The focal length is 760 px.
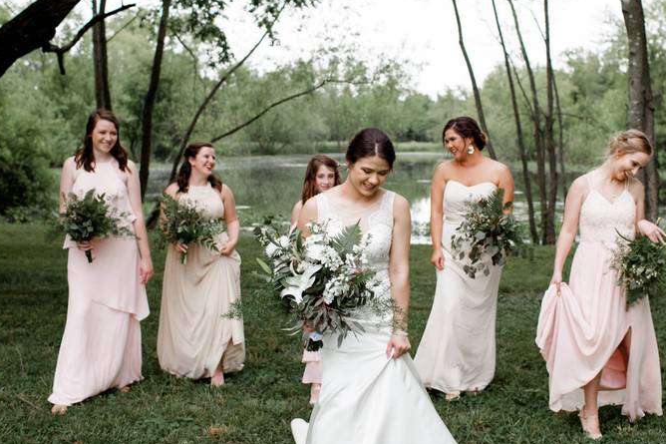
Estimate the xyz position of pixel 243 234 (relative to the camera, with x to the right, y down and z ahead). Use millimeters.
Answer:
(-2719, 388, 23415)

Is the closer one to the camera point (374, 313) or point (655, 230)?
point (374, 313)

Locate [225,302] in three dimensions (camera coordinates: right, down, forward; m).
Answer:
(-1.04, 0.78, 7.51)

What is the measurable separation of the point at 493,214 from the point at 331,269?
292cm

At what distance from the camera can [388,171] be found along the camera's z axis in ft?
13.8

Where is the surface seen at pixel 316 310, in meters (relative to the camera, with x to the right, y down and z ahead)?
(-0.09, 0.48, 4.15)

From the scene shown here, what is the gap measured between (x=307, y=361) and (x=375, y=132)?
3.21 meters

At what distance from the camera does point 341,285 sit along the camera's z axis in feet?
13.3

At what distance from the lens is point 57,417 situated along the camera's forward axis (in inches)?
248

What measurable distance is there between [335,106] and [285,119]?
256 centimetres

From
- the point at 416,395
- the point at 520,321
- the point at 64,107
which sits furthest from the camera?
the point at 64,107

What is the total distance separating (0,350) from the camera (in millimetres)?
8398

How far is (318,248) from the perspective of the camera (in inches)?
163

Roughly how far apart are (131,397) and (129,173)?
2.01 meters

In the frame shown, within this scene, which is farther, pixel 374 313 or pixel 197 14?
pixel 197 14

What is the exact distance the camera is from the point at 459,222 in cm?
697

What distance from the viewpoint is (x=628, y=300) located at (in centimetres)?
575

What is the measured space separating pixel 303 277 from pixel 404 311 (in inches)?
25.7

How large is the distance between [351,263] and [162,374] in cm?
413

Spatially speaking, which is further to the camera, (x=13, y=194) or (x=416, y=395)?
(x=13, y=194)

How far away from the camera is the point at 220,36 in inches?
613

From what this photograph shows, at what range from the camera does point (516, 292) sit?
12.3 metres

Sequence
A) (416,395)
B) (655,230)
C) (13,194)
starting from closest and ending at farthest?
(416,395) → (655,230) → (13,194)
